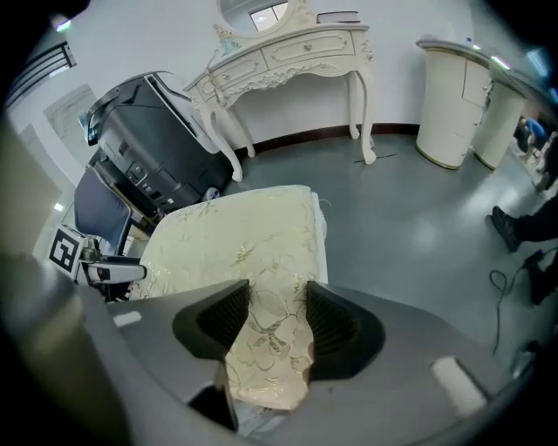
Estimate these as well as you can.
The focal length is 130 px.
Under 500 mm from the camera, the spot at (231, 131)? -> No.
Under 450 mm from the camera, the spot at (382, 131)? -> No.
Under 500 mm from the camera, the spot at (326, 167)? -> No.
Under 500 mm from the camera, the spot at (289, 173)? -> No.
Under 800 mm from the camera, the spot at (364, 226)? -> Yes.
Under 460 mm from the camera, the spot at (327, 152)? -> No.
